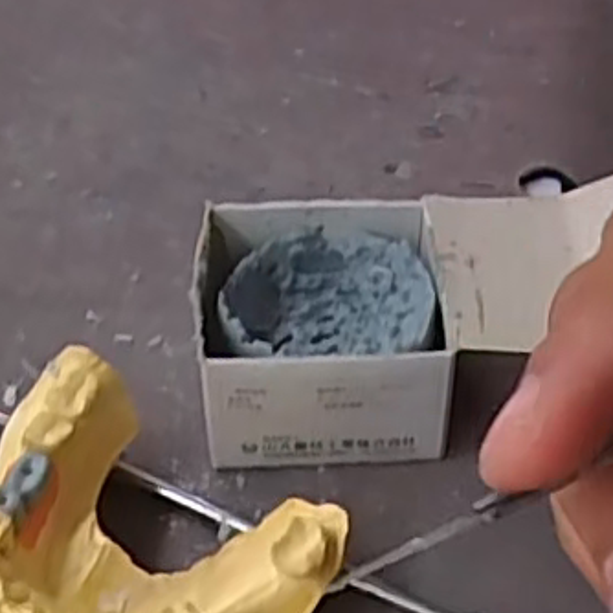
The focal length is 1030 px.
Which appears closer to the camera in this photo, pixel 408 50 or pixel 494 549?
pixel 494 549

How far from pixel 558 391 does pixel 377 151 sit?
23.0cm

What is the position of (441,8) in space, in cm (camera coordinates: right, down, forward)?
(5.3, -11.6, 39.2)

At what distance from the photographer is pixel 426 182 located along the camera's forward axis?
1.047ft

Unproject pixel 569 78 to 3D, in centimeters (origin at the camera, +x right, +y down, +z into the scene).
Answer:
(9.6, -8.4, 36.8)

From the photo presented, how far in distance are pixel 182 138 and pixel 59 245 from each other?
6.0cm

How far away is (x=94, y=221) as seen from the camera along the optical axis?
11.99 inches

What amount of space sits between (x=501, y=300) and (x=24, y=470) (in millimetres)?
106

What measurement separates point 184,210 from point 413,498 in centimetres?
12.0

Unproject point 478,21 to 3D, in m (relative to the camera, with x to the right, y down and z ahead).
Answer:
(0.065, -0.109, 0.384)

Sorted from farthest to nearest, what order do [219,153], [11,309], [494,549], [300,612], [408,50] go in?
[408,50] > [219,153] > [11,309] > [494,549] > [300,612]

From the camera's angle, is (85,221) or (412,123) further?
(412,123)

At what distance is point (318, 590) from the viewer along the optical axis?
0.654 feet

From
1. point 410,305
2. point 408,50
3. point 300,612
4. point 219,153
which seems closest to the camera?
point 300,612

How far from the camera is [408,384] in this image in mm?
223

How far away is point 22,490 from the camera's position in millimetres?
199

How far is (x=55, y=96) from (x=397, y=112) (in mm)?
116

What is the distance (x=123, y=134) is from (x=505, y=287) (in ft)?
0.505

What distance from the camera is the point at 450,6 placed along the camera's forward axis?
0.393 meters

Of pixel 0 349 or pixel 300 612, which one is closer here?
pixel 300 612

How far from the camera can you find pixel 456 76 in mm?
359

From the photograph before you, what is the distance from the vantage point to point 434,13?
39.0 cm

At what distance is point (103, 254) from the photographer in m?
0.293
